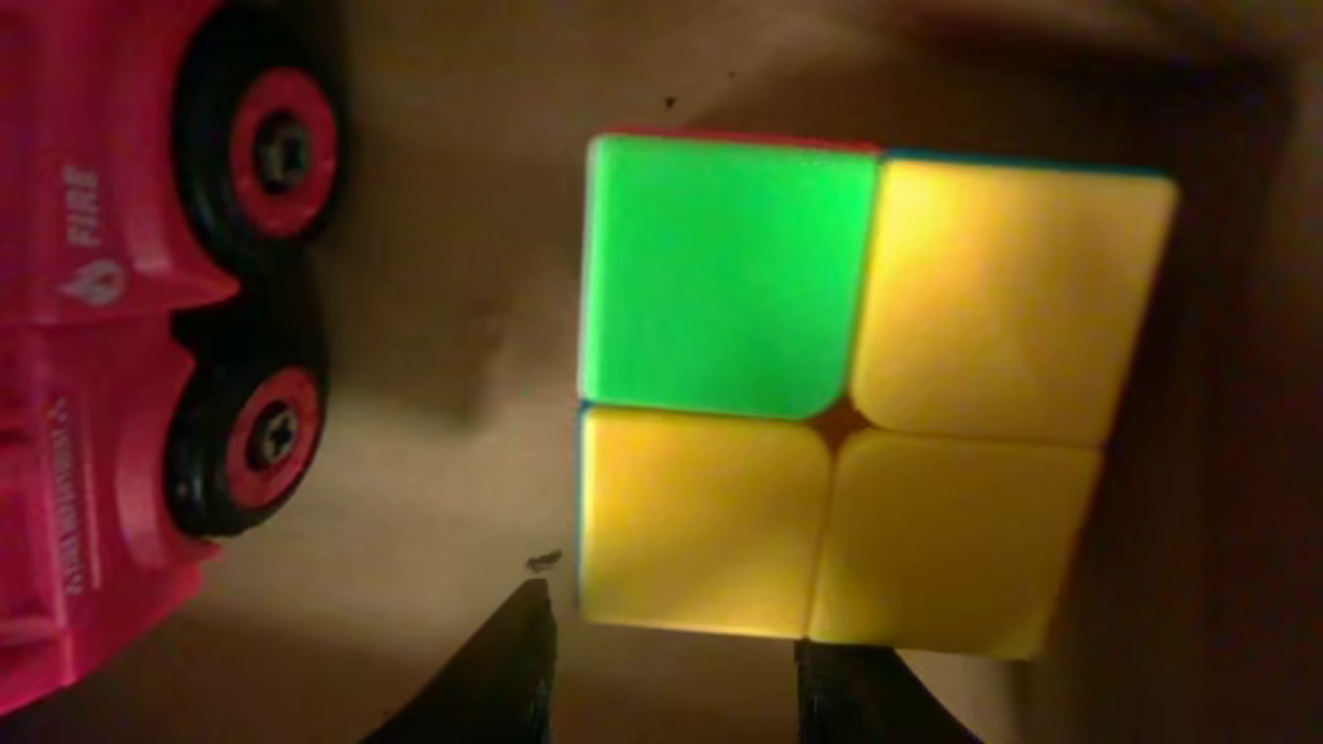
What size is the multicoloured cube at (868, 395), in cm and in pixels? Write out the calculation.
Actual size ≈ 5.3 cm
Endpoints: (582, 371), (1113, 417)
Size in pixels = √((1113 - 582)² + (417 - 371)²) = 533 px
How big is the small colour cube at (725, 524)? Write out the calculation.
Actual size ≈ 2.6 cm
Endpoints: (581, 514), (820, 532)
Size in pixels = √((820 - 581)² + (532 - 514)²) = 240 px
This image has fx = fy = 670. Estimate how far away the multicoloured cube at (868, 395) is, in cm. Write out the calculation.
Distance from the camera = focal length × actual size / size in pixels = 670 × 5.3 / 533 = 6.7 cm
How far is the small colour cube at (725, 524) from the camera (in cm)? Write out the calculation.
Distance from the camera = focal length × actual size / size in pixels = 670 × 2.6 / 240 = 7.3 cm
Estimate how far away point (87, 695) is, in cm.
14.6
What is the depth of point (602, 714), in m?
0.136
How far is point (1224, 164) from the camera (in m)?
0.099
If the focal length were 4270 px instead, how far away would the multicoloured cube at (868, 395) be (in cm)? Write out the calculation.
Distance from the camera = focal length × actual size / size in pixels = 4270 × 5.3 / 533 = 42.5 cm
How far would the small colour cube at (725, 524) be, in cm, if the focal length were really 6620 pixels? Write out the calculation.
Distance from the camera = focal length × actual size / size in pixels = 6620 × 2.6 / 240 = 71.7 cm
